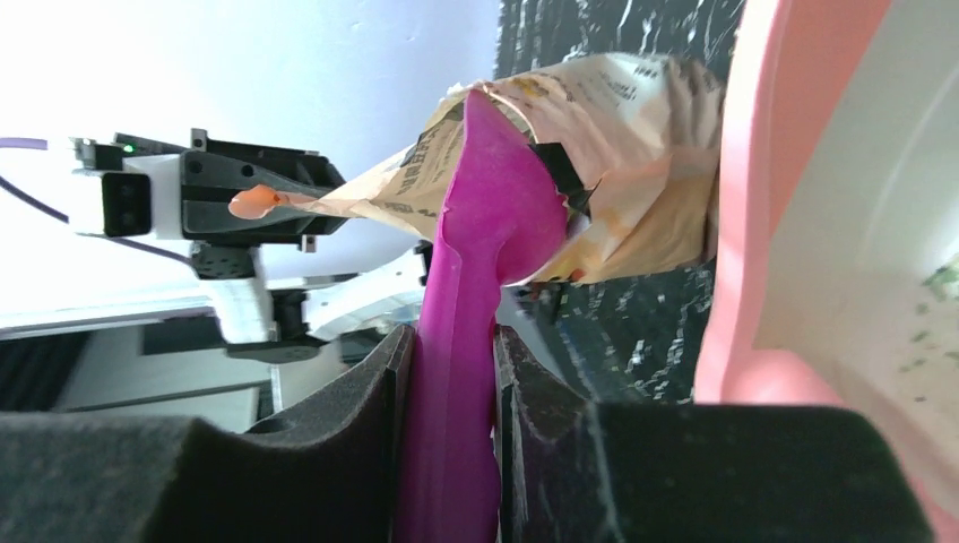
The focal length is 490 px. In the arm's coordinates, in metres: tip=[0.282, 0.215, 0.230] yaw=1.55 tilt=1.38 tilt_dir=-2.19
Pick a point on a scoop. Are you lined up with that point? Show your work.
Scoop: at (501, 229)
Spot straight below the gripper: (742, 305)
Gap right in the image ≈ -0.022 m
Gap up in the image ≈ 0.028 m
Image right, in the arm's axes = (cos(yaw), sin(yaw)) = (cos(1.55), sin(1.55)) = (0.021, 1.000)
Image up, in the arm's axes = (-sin(yaw), cos(yaw)) = (-1.000, 0.021)
Move = gap right × image right + gap up × image up = -0.022 × (0.021, 1.000) + 0.028 × (-1.000, 0.021) = (-0.028, -0.021) m
Target = tip + move = (0.282, 0.215) + (-0.028, -0.021) = (0.254, 0.194) m
Distance to move = √((-0.028)² + (-0.021)²) = 0.035 m
Lined up (within 0.02 m)? 0.035 ≥ 0.02, so no
